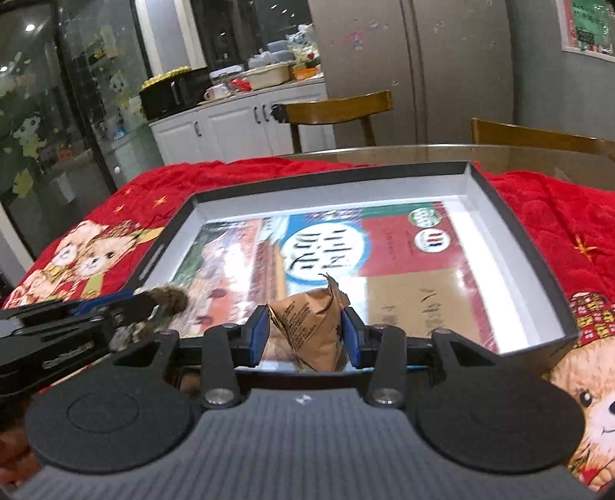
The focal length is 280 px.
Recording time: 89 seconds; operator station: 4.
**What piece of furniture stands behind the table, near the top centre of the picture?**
A wooden chair

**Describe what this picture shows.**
A black gripper reaches over a table with a red patterned cloth, in a room with white cabinets in the background.

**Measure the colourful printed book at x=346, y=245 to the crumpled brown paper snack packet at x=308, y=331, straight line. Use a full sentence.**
A string stretched from the colourful printed book at x=346, y=245 to the crumpled brown paper snack packet at x=308, y=331 would measure 13.0 centimeters.

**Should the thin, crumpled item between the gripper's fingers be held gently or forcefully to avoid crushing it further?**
Gently

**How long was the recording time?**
The recording time was 89 seconds.

